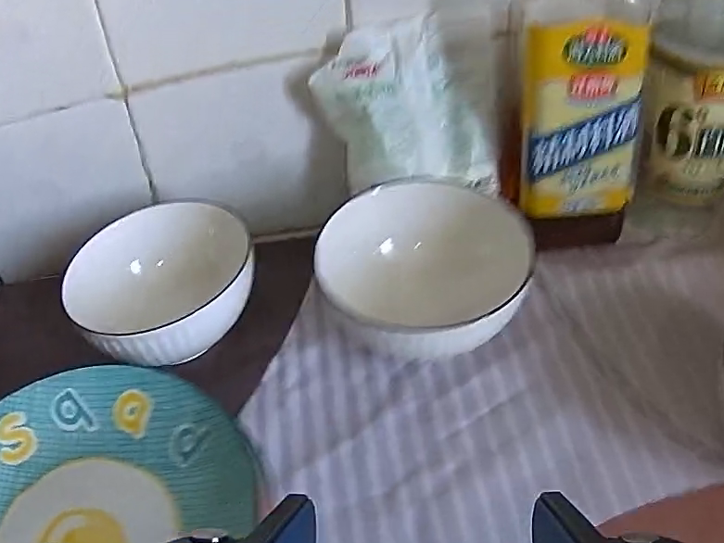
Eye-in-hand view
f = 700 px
* **the white bowl @ (422, 268) width across (centimetres):** 11.5
* **the teal plate @ (97, 460) distance from the white bowl @ (422, 268) (centimetres):** 21.0
* **the white bowl @ (422, 268) depth estimate (centimetres):** 40.0
